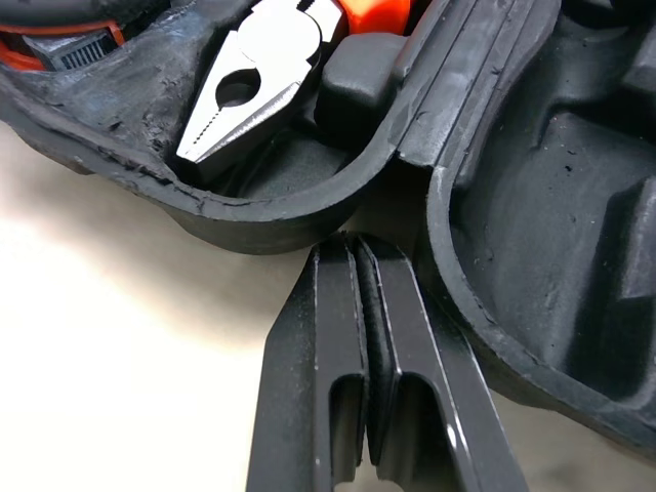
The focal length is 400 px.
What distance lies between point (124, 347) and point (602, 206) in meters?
0.121

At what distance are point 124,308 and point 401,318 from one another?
68 millimetres

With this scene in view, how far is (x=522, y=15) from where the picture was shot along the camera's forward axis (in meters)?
0.094

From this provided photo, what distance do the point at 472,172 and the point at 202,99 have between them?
5.7 cm

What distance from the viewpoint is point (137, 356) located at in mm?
91

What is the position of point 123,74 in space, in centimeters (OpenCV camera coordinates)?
(-4.4, -3.7, 8.6)

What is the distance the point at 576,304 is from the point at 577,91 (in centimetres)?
6.4

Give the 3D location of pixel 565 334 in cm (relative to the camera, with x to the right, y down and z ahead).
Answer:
(5.1, 1.9, 8.5)

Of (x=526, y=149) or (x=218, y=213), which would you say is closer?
(x=218, y=213)

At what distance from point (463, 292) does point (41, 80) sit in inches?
3.73

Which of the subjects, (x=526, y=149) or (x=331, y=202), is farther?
(x=526, y=149)

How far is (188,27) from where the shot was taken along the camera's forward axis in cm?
9.1

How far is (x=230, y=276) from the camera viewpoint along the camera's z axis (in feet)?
0.328

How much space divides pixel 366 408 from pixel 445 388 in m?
0.012

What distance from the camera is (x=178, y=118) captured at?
3.33 inches

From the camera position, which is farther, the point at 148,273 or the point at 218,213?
the point at 148,273

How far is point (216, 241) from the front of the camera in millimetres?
84

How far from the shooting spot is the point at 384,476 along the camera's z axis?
0.217ft

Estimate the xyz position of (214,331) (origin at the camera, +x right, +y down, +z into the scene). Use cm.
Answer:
(-2.6, 2.0, 9.4)

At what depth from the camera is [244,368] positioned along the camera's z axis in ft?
0.297

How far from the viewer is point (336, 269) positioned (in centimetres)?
7.3
